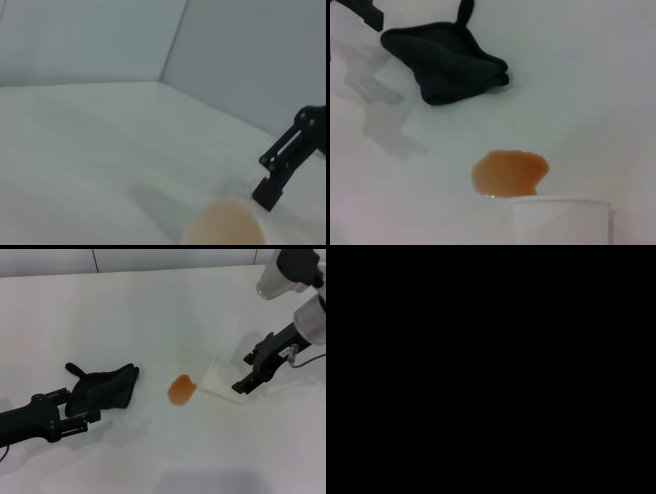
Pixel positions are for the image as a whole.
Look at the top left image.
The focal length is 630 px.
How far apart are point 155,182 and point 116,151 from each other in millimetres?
59

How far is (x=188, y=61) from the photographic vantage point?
99.4cm

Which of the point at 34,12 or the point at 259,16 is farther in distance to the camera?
the point at 259,16

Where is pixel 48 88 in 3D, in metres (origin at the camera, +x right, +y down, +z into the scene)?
(-0.135, -0.041, 0.738)

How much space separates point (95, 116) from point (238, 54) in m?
0.33

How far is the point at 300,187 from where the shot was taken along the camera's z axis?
2.466 ft

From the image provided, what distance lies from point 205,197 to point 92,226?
0.17m

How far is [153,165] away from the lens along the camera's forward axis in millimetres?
627

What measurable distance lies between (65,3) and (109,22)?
10.7 cm

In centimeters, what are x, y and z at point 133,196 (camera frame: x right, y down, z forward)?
(-2.4, 6.2, 53.4)

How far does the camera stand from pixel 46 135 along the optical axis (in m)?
0.59

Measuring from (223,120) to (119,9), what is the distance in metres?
0.23

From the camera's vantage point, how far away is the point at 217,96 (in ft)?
3.22

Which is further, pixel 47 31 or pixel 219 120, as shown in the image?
pixel 219 120

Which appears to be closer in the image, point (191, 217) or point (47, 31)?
point (191, 217)

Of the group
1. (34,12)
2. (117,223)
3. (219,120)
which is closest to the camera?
(117,223)

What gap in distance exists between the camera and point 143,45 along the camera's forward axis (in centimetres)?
92.0

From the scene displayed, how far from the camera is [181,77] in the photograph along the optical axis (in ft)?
3.29

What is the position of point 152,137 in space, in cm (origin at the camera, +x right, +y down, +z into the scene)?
(-1.2, 1.8, 71.2)

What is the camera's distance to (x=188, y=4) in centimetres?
98.2

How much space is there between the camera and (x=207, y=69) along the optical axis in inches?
38.64

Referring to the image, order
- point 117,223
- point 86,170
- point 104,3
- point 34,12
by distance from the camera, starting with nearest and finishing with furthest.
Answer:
point 117,223
point 86,170
point 34,12
point 104,3

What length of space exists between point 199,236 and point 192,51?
0.58 m
